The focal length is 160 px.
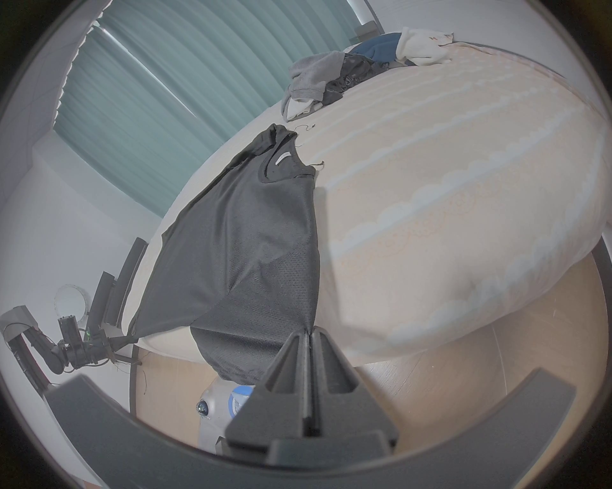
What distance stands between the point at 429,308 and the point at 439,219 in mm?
58

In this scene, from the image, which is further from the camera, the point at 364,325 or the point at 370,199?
the point at 370,199

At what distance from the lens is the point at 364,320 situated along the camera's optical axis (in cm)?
9.6

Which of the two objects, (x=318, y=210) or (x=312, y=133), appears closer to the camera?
(x=318, y=210)

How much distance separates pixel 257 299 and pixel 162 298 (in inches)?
11.28

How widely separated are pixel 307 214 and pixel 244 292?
0.288 ft

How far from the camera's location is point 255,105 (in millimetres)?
1194

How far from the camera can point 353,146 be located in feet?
0.590

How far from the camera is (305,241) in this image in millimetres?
128

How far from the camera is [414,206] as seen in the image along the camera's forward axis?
0.342ft

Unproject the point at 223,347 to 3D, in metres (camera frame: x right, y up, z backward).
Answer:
(-0.076, -0.096, -0.129)

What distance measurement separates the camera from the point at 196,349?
0.174 m

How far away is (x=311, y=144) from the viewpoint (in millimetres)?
241

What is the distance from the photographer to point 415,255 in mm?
92

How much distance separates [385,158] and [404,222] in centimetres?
8.0

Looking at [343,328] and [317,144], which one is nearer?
[343,328]

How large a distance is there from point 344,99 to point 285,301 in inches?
16.57

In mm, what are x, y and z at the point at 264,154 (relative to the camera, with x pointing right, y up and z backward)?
(-87, 193, -321)

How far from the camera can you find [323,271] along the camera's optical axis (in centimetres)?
12.0

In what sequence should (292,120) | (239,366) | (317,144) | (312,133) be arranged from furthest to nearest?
(292,120) → (312,133) → (317,144) → (239,366)

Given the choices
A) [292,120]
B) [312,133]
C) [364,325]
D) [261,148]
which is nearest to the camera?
[364,325]

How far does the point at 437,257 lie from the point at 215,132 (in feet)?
6.368

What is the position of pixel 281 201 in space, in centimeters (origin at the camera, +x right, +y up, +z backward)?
(-2.6, 4.7, -17.4)
